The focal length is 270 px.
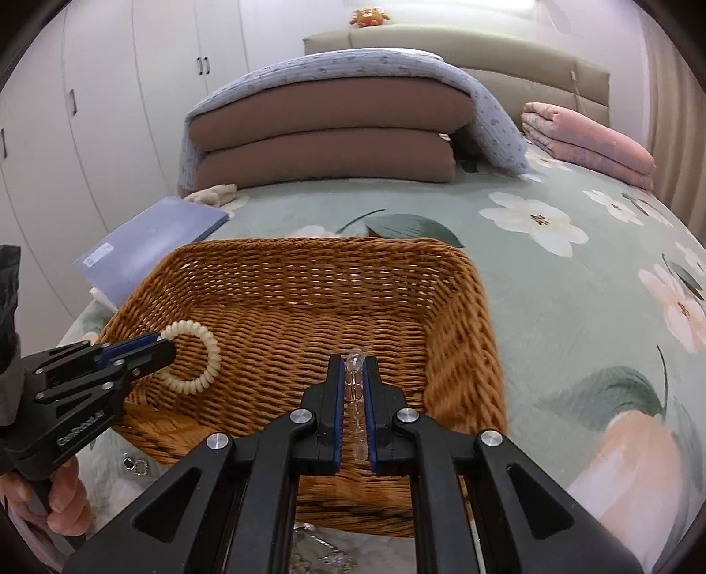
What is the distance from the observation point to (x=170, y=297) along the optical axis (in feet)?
0.75

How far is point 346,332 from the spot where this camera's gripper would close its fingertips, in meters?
0.08

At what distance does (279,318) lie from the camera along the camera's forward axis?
229 mm

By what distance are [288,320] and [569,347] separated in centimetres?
25.4

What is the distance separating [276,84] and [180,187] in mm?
408

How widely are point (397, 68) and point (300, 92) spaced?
194mm

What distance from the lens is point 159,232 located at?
364mm

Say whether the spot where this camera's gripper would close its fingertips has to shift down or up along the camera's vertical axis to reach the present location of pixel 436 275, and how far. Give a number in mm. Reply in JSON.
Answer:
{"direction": "up", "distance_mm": 51}

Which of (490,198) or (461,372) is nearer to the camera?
(461,372)

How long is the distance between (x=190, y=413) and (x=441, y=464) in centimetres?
18.7

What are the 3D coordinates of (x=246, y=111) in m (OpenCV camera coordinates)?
(-0.221, -0.384, 0.445)

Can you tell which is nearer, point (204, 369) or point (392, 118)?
point (204, 369)

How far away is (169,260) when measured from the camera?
0.751ft

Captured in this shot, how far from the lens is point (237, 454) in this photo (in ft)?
0.21

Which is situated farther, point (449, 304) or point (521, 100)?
point (521, 100)

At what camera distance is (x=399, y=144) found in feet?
1.48

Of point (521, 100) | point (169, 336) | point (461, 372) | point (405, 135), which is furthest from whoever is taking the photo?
point (521, 100)

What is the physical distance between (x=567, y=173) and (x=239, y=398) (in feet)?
3.16

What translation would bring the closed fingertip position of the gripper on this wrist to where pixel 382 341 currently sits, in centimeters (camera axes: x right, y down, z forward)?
(2.2, -0.1, 7.1)

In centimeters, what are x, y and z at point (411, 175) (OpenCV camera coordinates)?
(11.4, -22.9, 48.0)

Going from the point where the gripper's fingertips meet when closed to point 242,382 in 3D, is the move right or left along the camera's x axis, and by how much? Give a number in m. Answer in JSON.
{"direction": "left", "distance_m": 0.081}

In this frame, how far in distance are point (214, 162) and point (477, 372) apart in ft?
2.20

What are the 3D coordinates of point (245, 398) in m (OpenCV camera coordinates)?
(-0.075, 0.074, 0.172)

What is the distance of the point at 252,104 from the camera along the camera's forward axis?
437 mm

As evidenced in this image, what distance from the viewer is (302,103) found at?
43.1cm

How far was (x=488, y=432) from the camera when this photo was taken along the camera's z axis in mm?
66

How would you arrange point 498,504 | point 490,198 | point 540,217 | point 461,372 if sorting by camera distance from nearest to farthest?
point 498,504
point 461,372
point 540,217
point 490,198
